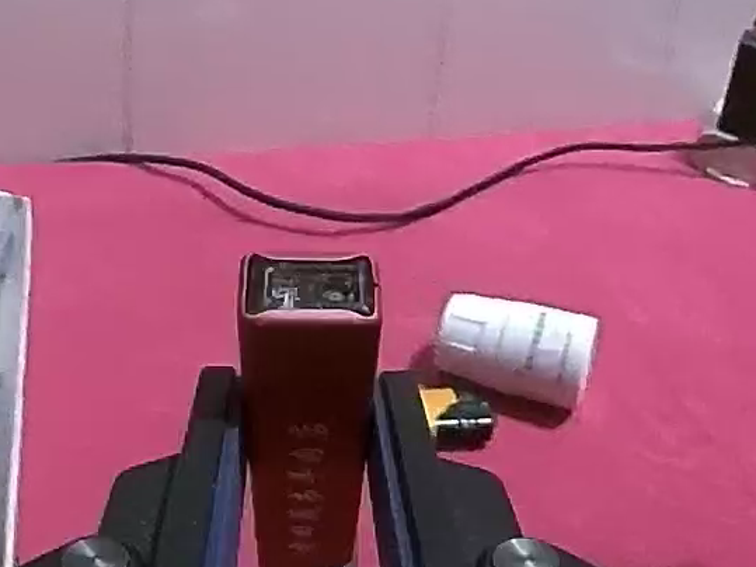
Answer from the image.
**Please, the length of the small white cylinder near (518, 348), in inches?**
approx. 2.4in

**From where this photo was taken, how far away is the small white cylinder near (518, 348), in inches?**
approx. 12.4in

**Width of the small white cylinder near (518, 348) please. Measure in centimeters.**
approx. 3.5cm

